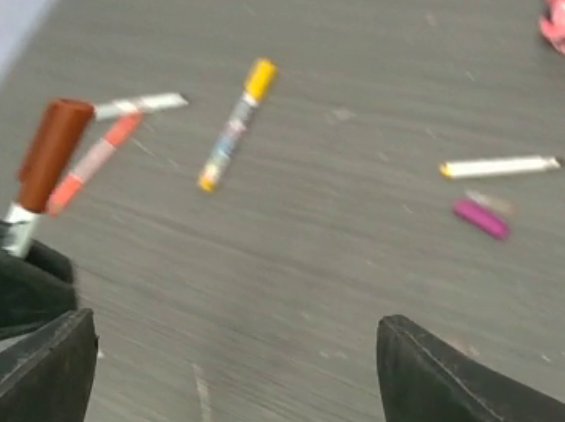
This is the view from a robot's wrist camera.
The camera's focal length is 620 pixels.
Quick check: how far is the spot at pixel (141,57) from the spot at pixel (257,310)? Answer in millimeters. 327
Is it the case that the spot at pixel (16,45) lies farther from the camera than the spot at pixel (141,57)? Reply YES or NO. YES
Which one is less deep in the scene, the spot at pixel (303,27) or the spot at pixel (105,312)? spot at pixel (105,312)
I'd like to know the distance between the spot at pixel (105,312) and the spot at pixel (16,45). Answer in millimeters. 458
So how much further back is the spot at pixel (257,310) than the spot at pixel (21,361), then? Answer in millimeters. 380
